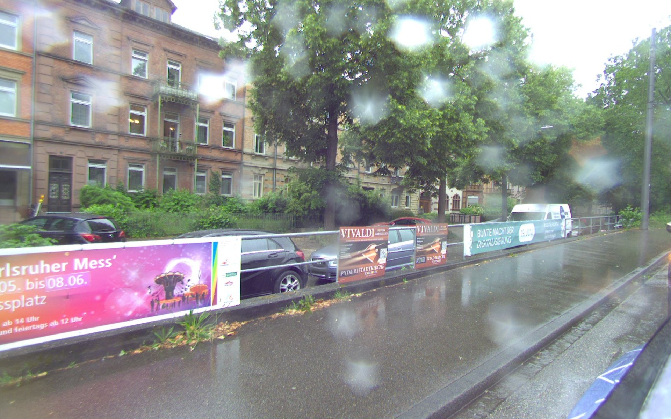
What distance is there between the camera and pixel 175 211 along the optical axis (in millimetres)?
21375

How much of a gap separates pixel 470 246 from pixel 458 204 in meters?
46.2

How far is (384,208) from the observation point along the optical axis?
28983mm

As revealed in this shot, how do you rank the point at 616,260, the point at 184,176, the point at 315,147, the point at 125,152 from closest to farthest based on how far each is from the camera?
1. the point at 616,260
2. the point at 315,147
3. the point at 125,152
4. the point at 184,176

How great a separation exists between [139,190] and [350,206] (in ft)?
46.9

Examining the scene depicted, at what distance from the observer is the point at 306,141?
53.7 ft

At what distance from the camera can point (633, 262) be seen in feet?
28.9

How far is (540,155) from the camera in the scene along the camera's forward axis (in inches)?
1080

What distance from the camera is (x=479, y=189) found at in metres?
52.4

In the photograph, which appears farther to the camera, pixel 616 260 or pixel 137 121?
pixel 137 121

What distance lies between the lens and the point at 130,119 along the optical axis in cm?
2476

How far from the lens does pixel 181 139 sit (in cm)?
2435

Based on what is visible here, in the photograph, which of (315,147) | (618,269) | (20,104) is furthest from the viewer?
(20,104)

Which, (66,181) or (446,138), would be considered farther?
(66,181)

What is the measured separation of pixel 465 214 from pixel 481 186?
453 inches

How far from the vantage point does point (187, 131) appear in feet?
80.5

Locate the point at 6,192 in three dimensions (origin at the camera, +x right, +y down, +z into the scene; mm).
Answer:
(-17763, -664, 18982)

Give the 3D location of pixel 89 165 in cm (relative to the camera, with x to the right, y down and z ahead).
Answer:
(-1449, -233, 2083)

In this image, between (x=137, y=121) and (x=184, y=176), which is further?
(x=137, y=121)

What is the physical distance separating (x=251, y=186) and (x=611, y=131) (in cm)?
3394

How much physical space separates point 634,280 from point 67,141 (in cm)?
2523

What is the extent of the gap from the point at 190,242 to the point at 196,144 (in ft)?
74.8

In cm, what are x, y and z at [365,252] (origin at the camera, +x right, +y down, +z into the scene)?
(57, 74, 564)
